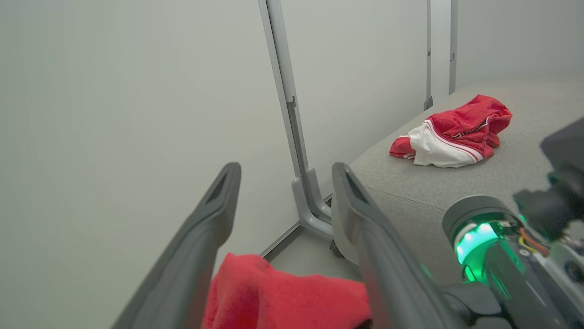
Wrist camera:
<question>What's the range from the camera to the spot at (x=217, y=143)? Report lengths in mm. Number only.</question>
<answer>601</answer>
<question>How far is the spot at (x=250, y=108) from where the picture was taken? Report lengths in mm. Number only.</question>
<answer>649</answer>
<question>Along the camera's viewing axis, how much farther is the spot at (x=541, y=77) than the spot at (x=194, y=128)? Report lengths in mm. Number only.</question>
<answer>292</answer>
<question>Depth of the grey seat at (x=474, y=184) from the viewer? Report lengths in mm. Number only.</question>
<answer>418</answer>
<question>Order the spot at (x=505, y=56) and the spot at (x=279, y=32) by distance to the camera: which is closest?</question>
<answer>spot at (x=279, y=32)</answer>
